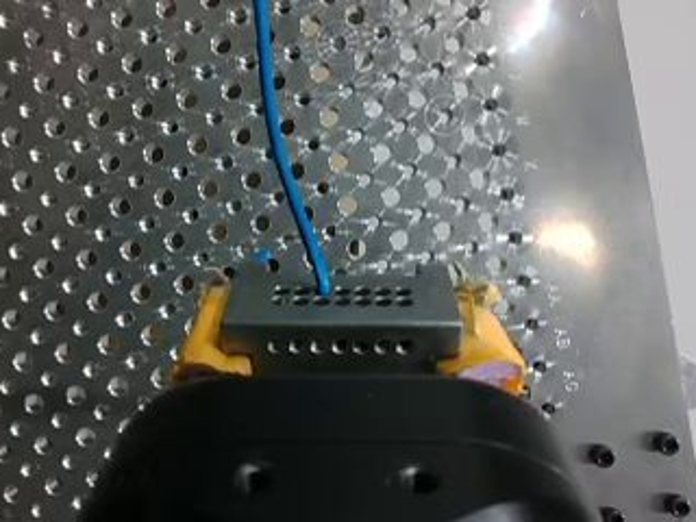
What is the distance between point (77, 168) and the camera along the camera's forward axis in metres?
0.297

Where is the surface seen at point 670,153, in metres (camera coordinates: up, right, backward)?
(0.051, 0.153, -0.314)

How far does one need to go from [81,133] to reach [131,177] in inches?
1.13

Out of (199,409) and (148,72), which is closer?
(199,409)

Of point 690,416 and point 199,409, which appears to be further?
point 690,416

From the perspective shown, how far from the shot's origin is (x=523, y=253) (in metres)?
0.308

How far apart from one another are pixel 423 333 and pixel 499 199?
0.202 m

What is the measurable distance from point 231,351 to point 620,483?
26.2 centimetres

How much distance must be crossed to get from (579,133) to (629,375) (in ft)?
0.379

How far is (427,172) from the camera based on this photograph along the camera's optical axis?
30.5 centimetres

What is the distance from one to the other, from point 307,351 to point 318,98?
7.98 inches

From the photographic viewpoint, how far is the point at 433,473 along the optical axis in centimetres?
7.5

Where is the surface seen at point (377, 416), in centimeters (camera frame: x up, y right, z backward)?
(-2.0, 0.4, -8.3)

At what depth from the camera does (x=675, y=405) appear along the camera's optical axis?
0.309 meters

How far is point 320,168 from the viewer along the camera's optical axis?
1.005ft

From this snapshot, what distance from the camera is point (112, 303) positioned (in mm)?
301

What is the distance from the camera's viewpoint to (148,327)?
30.4 cm

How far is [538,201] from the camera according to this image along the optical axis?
1.004 feet

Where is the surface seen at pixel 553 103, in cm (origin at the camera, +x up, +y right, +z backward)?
(7.2, 9.4, -30.4)

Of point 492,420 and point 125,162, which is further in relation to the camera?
point 125,162

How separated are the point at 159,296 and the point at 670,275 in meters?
0.244
